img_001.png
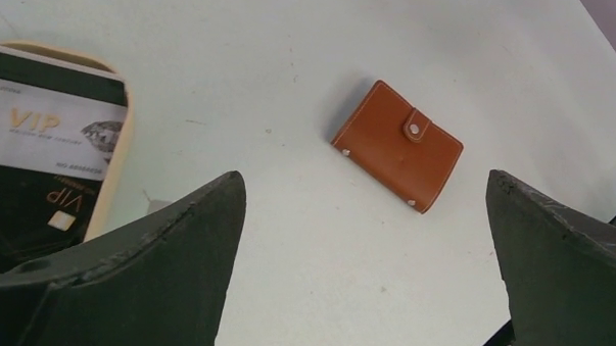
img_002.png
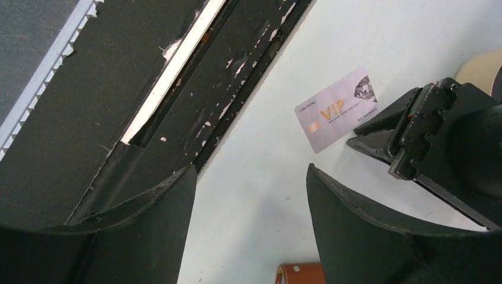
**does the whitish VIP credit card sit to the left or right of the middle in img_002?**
right

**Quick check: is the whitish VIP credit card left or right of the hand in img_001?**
left

